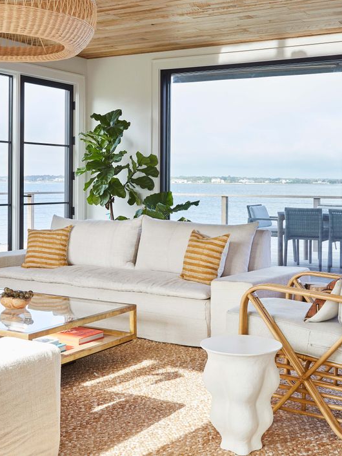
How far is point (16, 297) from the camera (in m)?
3.703
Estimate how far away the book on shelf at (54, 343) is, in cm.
346.3
